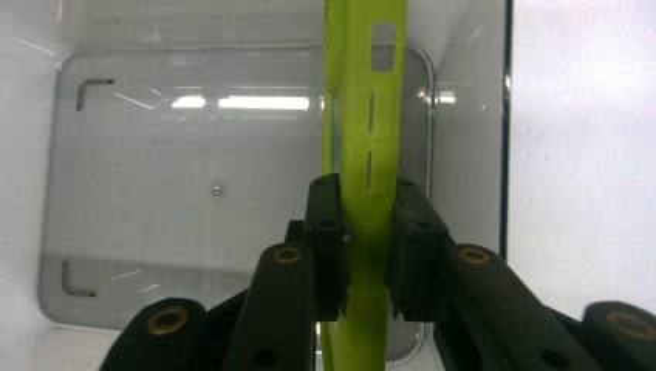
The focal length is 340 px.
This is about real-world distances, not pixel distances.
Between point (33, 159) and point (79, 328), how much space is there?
0.349 feet

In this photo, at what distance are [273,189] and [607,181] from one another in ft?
0.543

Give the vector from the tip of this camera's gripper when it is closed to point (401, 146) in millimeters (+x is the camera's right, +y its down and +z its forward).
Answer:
(30, -27, 63)

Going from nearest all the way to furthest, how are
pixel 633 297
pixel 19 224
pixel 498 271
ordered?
pixel 498 271, pixel 633 297, pixel 19 224

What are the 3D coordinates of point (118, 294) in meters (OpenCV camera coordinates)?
(-0.121, 0.063, 0.193)

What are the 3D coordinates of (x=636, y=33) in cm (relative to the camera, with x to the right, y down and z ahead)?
(14.9, -7.3, 16.2)

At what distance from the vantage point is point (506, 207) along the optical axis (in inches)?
6.53

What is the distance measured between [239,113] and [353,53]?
12.5 cm

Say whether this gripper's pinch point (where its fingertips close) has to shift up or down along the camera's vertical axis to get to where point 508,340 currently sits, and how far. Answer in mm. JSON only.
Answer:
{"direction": "down", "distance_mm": 16}

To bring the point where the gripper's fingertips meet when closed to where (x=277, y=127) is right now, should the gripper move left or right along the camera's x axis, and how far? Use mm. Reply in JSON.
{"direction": "left", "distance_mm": 36}

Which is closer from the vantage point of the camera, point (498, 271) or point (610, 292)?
point (498, 271)

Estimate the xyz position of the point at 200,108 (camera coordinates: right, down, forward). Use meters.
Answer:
(-0.072, -0.043, 0.191)

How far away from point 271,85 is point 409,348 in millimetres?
156

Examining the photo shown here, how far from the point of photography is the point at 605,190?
6.30 inches

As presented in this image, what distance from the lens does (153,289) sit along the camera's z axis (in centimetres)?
19.0

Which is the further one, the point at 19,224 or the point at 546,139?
the point at 19,224

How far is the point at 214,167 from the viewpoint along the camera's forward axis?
7.40 inches

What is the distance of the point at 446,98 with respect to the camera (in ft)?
0.565

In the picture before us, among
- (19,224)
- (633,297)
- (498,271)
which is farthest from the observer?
(19,224)

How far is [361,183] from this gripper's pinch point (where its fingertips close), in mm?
29

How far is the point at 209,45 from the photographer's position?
0.192 meters

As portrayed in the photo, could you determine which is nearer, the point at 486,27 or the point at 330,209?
the point at 330,209

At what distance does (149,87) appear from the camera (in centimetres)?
19.6

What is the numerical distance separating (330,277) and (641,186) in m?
0.171

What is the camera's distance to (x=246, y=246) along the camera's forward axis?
0.601 feet

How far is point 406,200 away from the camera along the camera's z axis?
88mm

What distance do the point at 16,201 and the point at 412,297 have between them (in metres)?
0.248
